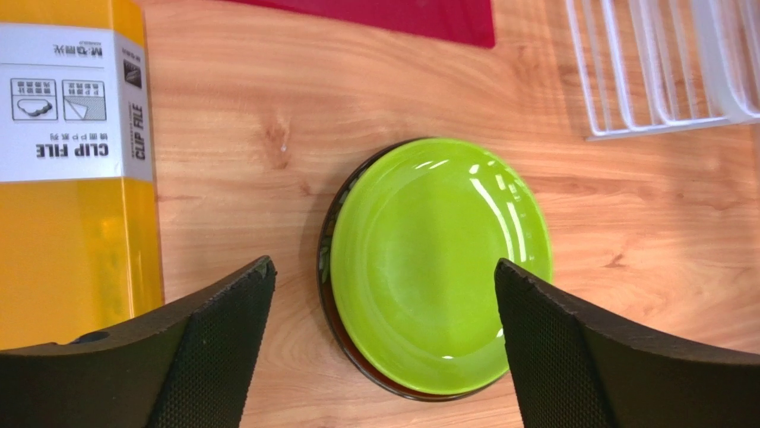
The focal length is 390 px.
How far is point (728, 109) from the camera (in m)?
0.210
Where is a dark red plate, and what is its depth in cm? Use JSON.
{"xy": [326, 276], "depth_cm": 20.7}
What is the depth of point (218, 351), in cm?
9.8
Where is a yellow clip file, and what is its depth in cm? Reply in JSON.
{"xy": [71, 178], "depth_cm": 16.9}
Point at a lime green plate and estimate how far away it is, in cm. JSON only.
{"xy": [437, 268], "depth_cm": 24.4}
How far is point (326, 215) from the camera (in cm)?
21.2
